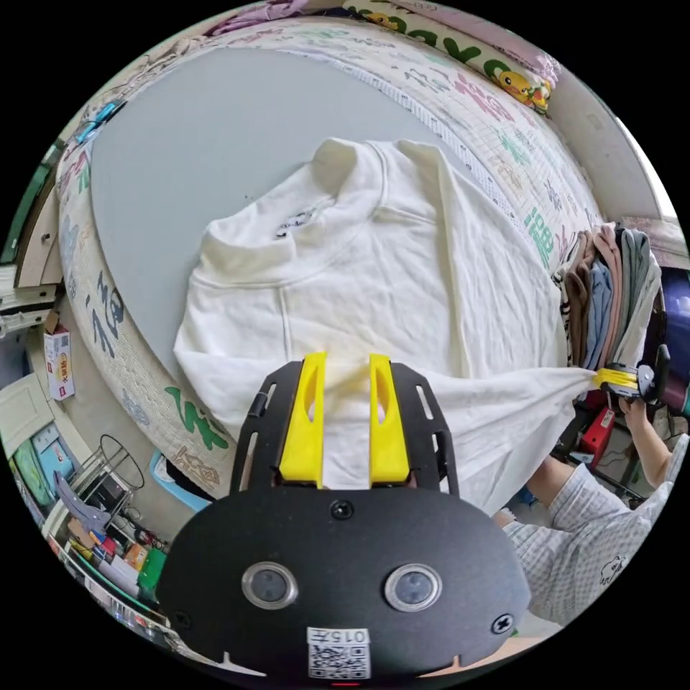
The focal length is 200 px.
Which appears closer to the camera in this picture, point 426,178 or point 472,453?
point 426,178

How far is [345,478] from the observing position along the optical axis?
0.665 feet

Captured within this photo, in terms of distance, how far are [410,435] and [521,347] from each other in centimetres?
25.2

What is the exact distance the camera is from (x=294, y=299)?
166mm

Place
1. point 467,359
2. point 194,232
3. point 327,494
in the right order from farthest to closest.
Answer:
1. point 467,359
2. point 194,232
3. point 327,494

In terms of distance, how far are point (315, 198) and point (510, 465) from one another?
0.49 m

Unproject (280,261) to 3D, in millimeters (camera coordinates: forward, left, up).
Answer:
(158, 59, 78)

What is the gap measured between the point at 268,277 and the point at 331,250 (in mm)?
60

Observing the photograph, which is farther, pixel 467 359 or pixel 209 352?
pixel 467 359

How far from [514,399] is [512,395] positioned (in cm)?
1.0

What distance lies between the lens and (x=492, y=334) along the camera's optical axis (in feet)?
0.65

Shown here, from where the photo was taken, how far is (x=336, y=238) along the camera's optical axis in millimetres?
163

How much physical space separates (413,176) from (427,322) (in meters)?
0.16

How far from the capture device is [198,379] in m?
0.14

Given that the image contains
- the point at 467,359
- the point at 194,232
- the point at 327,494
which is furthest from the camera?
the point at 467,359

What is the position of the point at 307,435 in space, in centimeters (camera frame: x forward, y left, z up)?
(7.3, 1.6, -3.2)

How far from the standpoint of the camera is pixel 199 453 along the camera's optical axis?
0.19m

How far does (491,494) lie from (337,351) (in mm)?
411

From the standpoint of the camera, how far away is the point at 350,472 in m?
0.20

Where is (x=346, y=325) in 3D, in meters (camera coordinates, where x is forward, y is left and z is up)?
(0.178, 0.003, 0.023)

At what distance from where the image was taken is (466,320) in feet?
0.63

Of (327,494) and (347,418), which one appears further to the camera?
(347,418)

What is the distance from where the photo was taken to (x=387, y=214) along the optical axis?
16.6 cm
